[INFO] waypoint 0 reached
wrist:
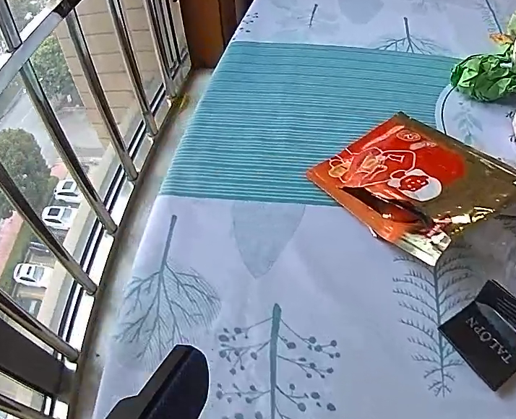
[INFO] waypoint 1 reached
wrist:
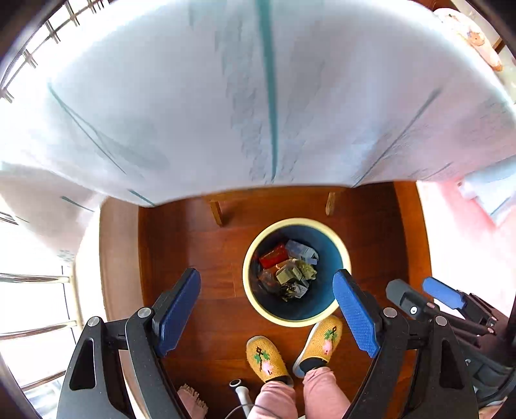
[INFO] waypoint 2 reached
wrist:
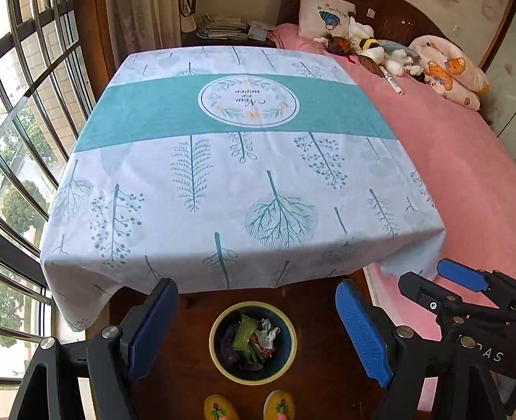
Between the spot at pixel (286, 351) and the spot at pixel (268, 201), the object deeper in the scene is the spot at pixel (286, 351).
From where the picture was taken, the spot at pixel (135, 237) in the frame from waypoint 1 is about 55.8 centimeters away.
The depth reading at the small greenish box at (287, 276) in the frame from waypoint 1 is 59.5 centimeters.
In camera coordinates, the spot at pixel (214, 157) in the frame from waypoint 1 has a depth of 11.6 centimeters.
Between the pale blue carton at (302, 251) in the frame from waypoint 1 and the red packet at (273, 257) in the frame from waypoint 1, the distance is 8.9 centimeters.
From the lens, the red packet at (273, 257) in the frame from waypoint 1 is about 60.7 centimeters away.
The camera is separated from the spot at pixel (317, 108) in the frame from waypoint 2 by 48.7 centimeters.
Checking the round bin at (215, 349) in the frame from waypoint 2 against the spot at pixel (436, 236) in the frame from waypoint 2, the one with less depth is the spot at pixel (436, 236) in the frame from waypoint 2.
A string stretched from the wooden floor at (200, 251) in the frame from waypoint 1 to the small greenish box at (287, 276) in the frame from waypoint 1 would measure 31.1 centimeters.
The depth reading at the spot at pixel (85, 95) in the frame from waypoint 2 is 76.1 centimeters.
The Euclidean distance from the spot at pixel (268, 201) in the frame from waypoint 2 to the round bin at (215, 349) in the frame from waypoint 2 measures 48.9 centimeters.
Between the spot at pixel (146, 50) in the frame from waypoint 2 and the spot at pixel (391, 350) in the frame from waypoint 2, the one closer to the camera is the spot at pixel (391, 350) in the frame from waypoint 2.
